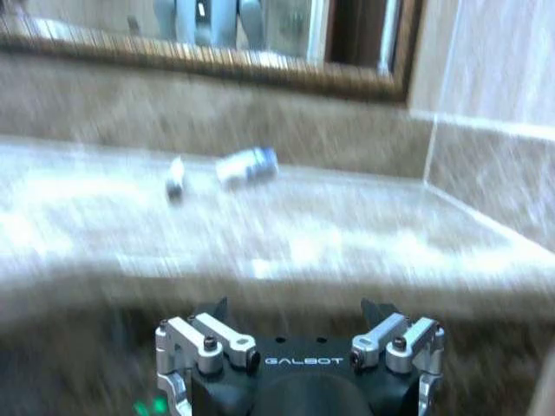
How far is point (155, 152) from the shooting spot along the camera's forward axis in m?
0.619

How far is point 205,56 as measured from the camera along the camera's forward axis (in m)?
0.584

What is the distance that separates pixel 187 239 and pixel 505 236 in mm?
479

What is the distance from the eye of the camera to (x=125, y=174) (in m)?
0.494

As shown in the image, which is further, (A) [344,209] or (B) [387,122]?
(B) [387,122]

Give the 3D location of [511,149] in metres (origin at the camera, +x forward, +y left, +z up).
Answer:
(0.467, -0.387, 0.080)

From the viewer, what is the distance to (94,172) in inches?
19.22

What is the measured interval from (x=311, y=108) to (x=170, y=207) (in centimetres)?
36.3

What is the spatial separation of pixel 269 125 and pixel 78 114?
0.404 metres

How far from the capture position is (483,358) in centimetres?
36.6

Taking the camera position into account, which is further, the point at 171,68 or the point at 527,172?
the point at 171,68

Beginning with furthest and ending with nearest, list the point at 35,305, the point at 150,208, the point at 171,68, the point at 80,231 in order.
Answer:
the point at 171,68
the point at 150,208
the point at 80,231
the point at 35,305

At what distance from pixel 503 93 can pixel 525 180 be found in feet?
0.443

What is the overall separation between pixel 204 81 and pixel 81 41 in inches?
9.55

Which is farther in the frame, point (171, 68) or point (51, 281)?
point (171, 68)

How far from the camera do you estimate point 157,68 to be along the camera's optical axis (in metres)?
0.587

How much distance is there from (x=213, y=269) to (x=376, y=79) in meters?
0.502

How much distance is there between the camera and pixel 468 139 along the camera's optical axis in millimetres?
555

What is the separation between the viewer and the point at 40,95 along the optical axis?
58.2cm

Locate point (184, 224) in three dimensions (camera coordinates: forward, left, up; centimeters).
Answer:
(36.5, 12.3, -1.1)

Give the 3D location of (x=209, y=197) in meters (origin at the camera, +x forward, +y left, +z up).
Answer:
(0.452, 0.112, 0.019)

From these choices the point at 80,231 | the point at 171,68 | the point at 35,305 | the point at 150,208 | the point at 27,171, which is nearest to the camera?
the point at 35,305

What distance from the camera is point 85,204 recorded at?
0.381 m
